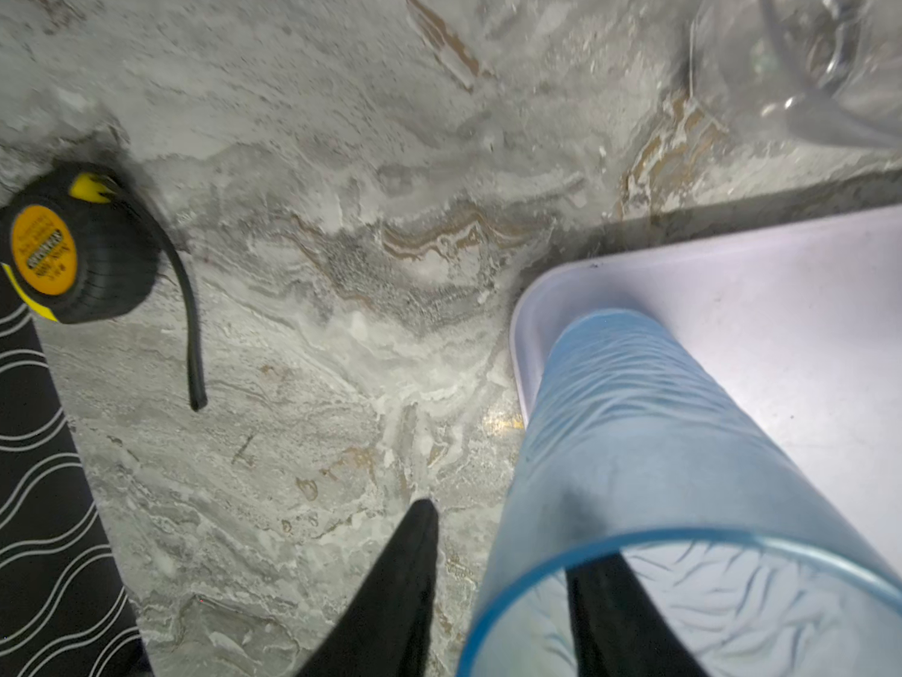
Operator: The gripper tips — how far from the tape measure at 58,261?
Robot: About 0.249 metres.
